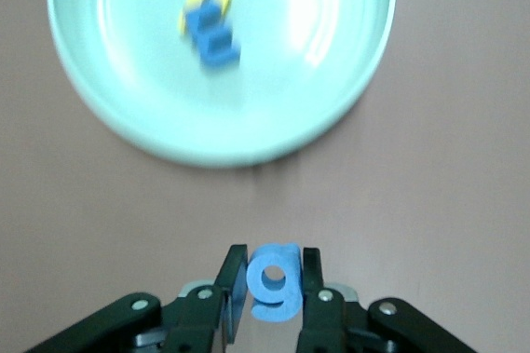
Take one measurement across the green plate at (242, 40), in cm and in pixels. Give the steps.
Actual size ≈ 18.8 cm
Edges: (54, 40), (386, 40)
Apparent size = 386 − 54 = 332 px
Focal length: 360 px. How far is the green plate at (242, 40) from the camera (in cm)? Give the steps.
Distance from the camera = focal length × actual size / apparent size = 360 × 18.8 / 332 = 20.4 cm
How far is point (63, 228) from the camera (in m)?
0.234
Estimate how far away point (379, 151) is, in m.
0.231
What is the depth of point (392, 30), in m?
0.230
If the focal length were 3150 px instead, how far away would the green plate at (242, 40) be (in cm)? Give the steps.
Distance from the camera = focal length × actual size / apparent size = 3150 × 18.8 / 332 = 178.4 cm
